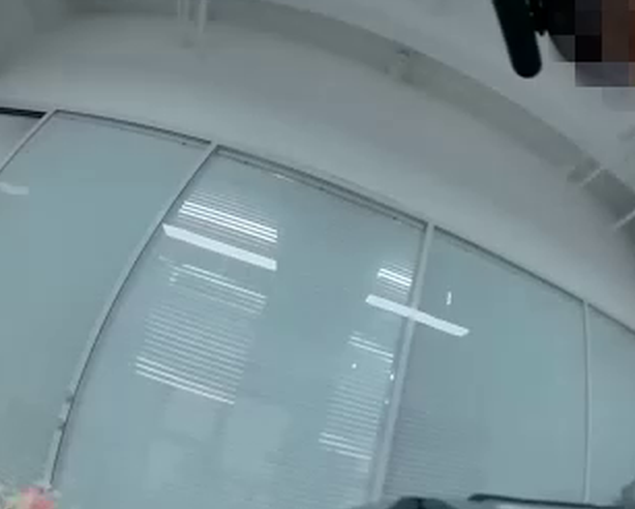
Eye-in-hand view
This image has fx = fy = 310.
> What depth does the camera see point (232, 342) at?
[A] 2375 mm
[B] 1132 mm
B
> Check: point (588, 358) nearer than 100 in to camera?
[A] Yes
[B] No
A
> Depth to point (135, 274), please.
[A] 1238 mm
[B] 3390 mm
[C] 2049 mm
A
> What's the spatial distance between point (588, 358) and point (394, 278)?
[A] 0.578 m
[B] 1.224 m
B
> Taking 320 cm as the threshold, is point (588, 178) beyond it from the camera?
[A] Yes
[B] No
B
